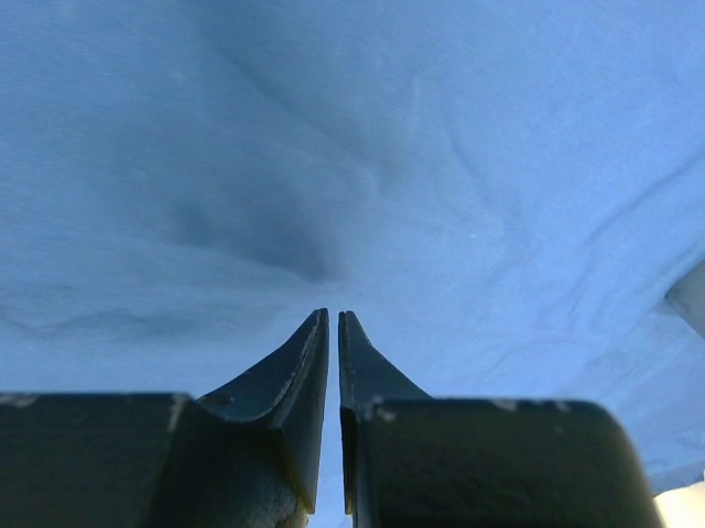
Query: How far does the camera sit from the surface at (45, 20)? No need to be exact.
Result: 94 mm.
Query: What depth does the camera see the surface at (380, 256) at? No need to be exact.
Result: 171 mm.
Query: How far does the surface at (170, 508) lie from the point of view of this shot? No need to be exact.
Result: 34 mm.
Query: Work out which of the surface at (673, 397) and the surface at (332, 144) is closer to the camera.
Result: The surface at (332, 144).
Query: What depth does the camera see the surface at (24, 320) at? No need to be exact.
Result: 146 mm.
